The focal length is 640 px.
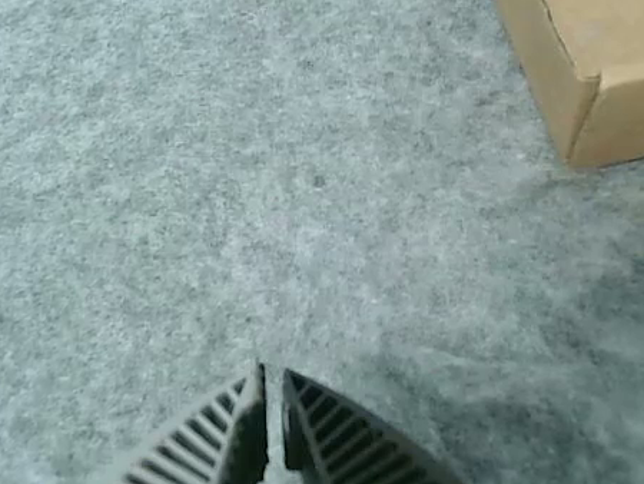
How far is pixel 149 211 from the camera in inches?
8.37

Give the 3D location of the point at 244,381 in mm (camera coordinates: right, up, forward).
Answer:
(-14, -26, 119)

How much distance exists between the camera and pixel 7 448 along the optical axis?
7.27 inches

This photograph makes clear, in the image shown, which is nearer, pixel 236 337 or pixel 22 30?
pixel 236 337

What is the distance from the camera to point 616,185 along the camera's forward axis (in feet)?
0.617

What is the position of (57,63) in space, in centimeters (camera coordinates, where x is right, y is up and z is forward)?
(-10.0, 6.7, 25.3)

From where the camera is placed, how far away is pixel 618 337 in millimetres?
168

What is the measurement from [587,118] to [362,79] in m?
0.078

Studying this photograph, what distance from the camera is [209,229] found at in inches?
8.09

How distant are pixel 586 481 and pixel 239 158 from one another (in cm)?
14.0

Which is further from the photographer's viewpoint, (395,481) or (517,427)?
(517,427)

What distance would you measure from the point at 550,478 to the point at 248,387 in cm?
8.6

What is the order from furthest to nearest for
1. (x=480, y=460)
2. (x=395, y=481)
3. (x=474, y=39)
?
(x=474, y=39), (x=480, y=460), (x=395, y=481)

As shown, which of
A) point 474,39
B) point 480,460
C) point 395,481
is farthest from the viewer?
point 474,39

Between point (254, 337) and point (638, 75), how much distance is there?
0.123 metres

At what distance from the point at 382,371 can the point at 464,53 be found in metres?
0.113

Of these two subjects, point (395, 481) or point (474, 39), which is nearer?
point (395, 481)

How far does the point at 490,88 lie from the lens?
0.212 m

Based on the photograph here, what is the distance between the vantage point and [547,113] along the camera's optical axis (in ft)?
0.651

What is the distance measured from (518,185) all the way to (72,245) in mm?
142

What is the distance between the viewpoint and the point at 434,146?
0.205 metres

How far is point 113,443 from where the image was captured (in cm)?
17.9

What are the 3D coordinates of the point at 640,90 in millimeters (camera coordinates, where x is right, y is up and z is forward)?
(81, 38, 166)
